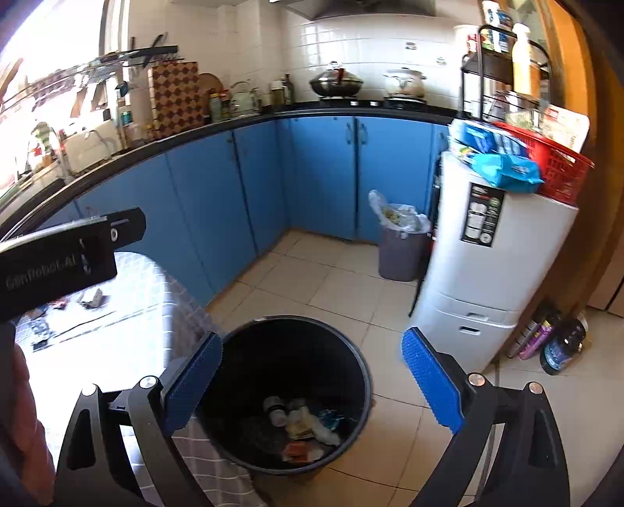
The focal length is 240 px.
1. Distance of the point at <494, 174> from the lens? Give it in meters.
about 0.307 m
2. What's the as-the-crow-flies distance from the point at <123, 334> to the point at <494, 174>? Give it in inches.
about 24.7 in
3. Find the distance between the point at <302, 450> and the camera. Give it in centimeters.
about 35.7 cm
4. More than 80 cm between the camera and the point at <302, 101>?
yep
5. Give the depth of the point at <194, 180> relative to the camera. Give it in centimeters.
about 83.4 cm
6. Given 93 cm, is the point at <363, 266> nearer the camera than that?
nope
